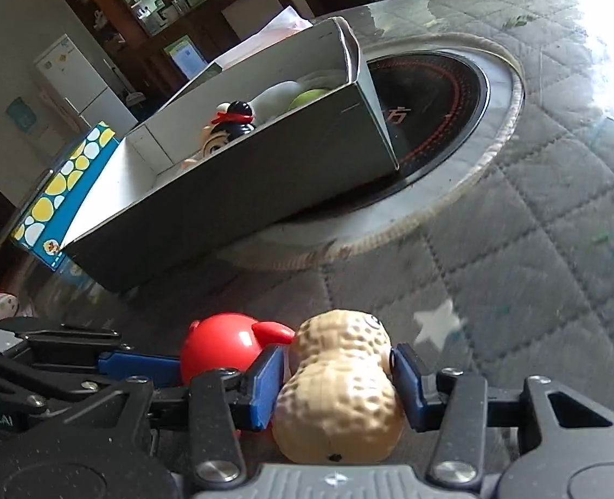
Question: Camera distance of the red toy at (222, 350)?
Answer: 5.5 in

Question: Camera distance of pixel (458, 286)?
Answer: 6.8 in

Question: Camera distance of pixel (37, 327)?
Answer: 7.2 in

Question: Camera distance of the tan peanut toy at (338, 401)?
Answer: 3.8 in

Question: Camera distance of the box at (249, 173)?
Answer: 9.8 in

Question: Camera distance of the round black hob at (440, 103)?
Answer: 11.1 in

